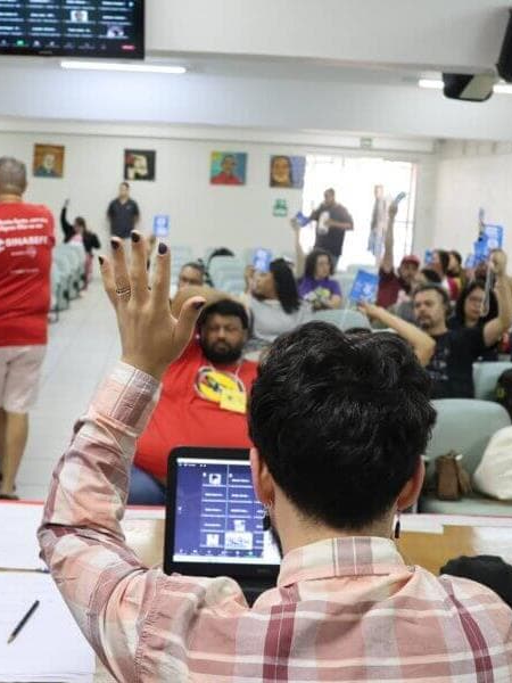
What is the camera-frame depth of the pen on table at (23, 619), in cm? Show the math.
Opposite edges: (39, 600), (7, 643)
Real size across the line of sight ≈ 10.6 cm
Size in pixels = √((39 − 7)² + (643 − 600)²) = 54 px
Focal length ≈ 870 px
Distance = focal length × real size ÷ size in pixels = 870 × 10.6 ÷ 54 = 170.8 cm
